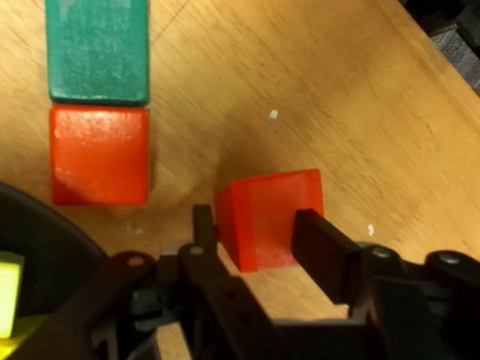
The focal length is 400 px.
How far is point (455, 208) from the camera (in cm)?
22.7
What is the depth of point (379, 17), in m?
0.204
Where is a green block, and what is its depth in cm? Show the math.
Location: (99, 52)
Opposite edges: (47, 52), (148, 52)
Apparent span = 148 - 47 = 101 px
Physical span ≈ 3.7 cm
Distance from the camera = focal length * physical span / apparent span = 400 * 3.7 / 101 = 14.7 cm
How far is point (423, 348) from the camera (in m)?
0.076
